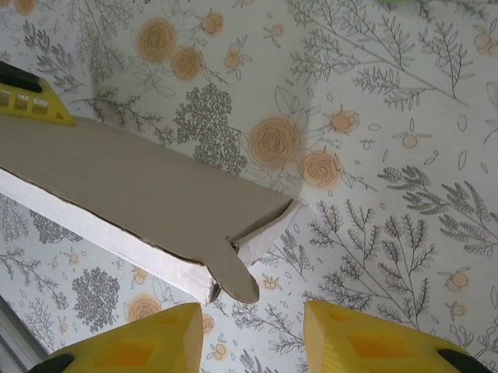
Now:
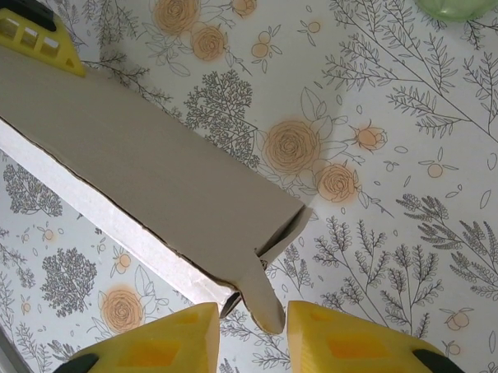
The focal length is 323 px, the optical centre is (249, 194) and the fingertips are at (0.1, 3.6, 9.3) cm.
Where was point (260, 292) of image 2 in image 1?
[230, 268]
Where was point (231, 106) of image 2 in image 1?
[215, 116]
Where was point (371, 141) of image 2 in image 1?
[345, 124]
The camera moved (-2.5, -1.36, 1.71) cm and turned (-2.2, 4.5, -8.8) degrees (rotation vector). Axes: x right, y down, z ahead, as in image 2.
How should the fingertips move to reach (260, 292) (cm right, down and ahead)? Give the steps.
Match in image 1: (230, 268)
Lens distortion: small
With the camera's turn undone = (230, 268) rotated by (2.2, -4.5, 8.8) degrees = (195, 250)
Disparity in x = 195 - 260 = -65 px
Pixels from centre = 195 - 249 = -54 px
Depth = (focal length · move right - pixels from centre · move ahead) / disparity = (323 · (-2.5) - (-54) · 1.71) / (-65) = (-807.5 - (-92.34)) / (-65) = -715.16 / (-65) = 11.0 cm
Right of the camera = (x - centre x) · depth / focal length = (260 - 249) · 11.0 / 323 = 0.4 cm
Down from the camera = (y - centre y) · depth / focal length = (292 - 194) · 11.0 / 323 = 3.3 cm
From the fingertips = (right, down, depth) - fingertips = (0.4, 3.3, 11.0) - (0.1, 3.6, 9.3) = (0.3, -0.3, 1.7) cm
Would the fingertips close on that exact spot? no
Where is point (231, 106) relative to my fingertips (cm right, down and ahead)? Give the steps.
Match in image 1: (215, 116)
Lens distortion: small
With the camera's turn undone = (215, 116) rotated by (2.2, -4.5, 8.8) degrees = (202, 96)
Disparity in x = 202 - 231 = -29 px
Pixels from centre = 202 - 249 = -47 px
Depth = (focal length · move right - pixels from centre · move ahead) / disparity = (323 · (-2.5) - (-47) · 1.71) / (-29) = (-807.5 - (-80.37)) / (-29) = -727.13 / (-29) = 25.1 cm
Right of the camera = (x - centre x) · depth / focal length = (231 - 249) · 25.1 / 323 = -1.4 cm
Down from the camera = (y - centre y) · depth / focal length = (106 - 194) · 25.1 / 323 = -6.8 cm
From the fingertips = (right, down, depth) - fingertips = (-1.4, -6.8, 25.1) - (0.1, 3.6, 9.3) = (-1.5, -10.4, 15.8) cm
Would the fingertips close on that exact spot? no
